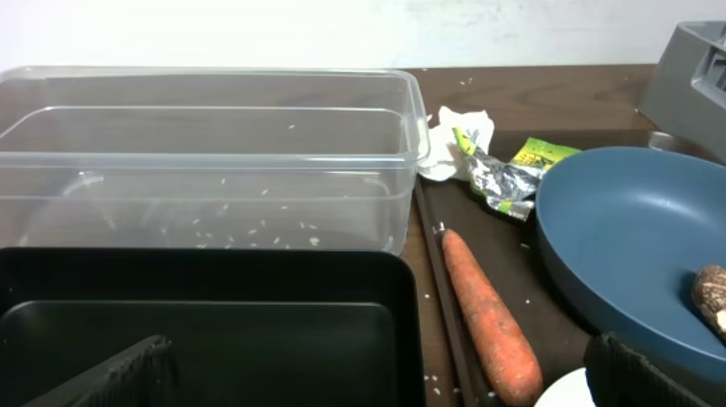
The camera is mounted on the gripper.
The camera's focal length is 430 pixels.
farther from camera (point 561,234 vs the carrot at 488,313) = point 561,234
farther from camera (point 434,95 vs point 480,194) = point 434,95
farther from camera (point 0,220 vs point 184,87) = point 184,87
farther from camera (point 196,61 vs point 376,181) = point 196,61
point 480,194 → the carrot at 488,313 length (cm) = 12.4
